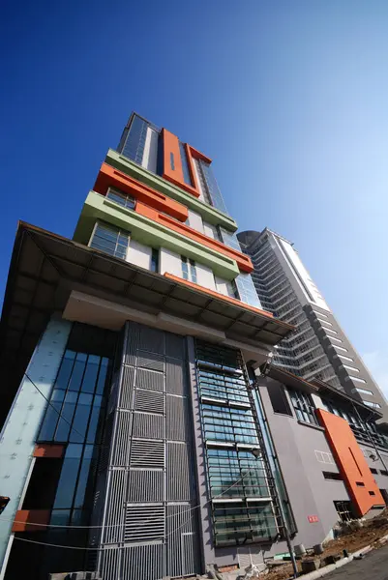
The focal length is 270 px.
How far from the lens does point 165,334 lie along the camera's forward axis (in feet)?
64.5

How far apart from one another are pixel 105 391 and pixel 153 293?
23.1ft

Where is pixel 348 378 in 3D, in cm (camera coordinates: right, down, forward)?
(3361, 1922, 5803)

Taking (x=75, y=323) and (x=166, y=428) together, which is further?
(x=75, y=323)

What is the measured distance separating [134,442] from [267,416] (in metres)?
11.0

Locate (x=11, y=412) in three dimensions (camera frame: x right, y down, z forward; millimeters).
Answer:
(-9075, 6074, 13266)

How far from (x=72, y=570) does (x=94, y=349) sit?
10.7 m

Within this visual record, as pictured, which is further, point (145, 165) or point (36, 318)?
point (145, 165)

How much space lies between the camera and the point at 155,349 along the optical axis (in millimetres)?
18188

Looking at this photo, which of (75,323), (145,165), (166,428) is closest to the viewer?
(166,428)

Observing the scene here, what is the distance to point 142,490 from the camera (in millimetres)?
12320

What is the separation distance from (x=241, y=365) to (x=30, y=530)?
1546cm

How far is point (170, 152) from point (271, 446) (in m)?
38.8

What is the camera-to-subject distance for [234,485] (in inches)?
579

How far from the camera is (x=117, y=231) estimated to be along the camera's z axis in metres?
21.3

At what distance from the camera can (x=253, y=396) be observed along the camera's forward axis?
20250 mm

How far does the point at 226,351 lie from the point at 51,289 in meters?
13.8

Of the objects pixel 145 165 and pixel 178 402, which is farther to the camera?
pixel 145 165

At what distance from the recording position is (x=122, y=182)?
25047 mm

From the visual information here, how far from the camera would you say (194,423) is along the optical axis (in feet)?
50.7

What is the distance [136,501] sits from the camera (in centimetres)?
1195

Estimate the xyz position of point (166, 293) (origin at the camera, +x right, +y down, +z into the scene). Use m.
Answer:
(-1.92, 0.24, 18.95)

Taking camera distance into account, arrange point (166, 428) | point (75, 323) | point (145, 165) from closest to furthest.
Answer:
point (166, 428) < point (75, 323) < point (145, 165)
